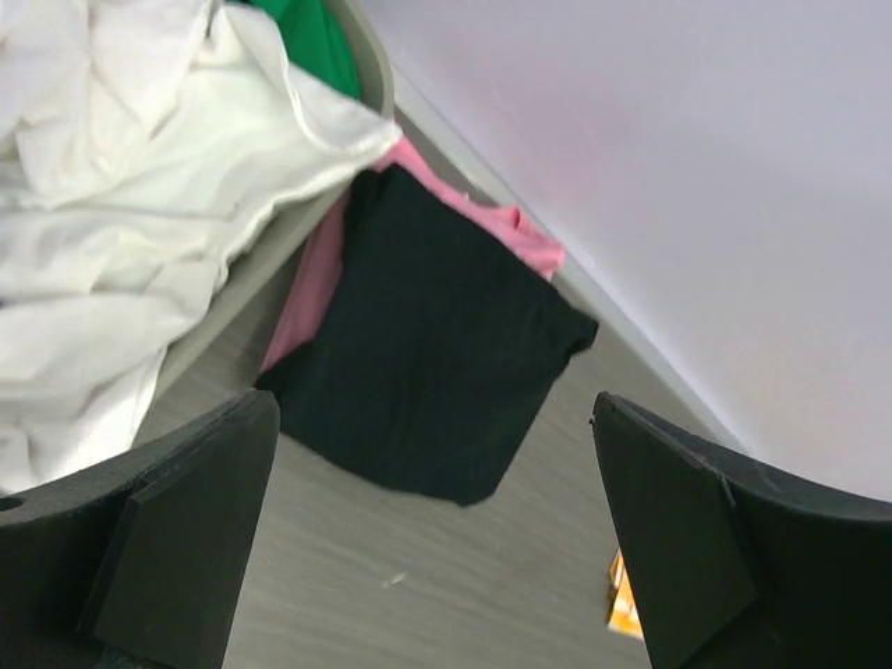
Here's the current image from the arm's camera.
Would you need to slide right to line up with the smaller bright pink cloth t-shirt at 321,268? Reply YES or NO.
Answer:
NO
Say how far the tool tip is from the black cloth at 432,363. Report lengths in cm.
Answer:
23
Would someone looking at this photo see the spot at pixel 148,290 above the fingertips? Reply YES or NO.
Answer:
YES
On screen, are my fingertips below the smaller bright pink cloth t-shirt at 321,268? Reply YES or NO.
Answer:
YES
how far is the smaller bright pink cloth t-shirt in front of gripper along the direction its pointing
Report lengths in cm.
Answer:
20
